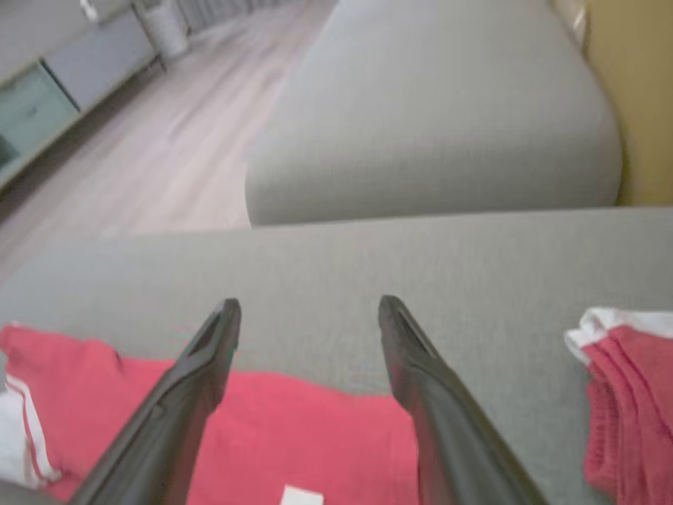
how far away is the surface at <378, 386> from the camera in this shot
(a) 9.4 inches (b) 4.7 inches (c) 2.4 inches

(a) 9.4 inches

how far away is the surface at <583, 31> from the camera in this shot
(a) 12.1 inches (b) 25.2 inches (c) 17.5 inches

(b) 25.2 inches

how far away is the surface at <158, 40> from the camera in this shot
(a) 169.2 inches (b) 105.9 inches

(b) 105.9 inches

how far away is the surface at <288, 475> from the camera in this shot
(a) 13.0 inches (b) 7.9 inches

(b) 7.9 inches

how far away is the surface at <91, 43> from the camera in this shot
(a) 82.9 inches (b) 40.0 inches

(a) 82.9 inches

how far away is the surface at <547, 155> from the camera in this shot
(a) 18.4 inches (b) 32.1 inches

(a) 18.4 inches

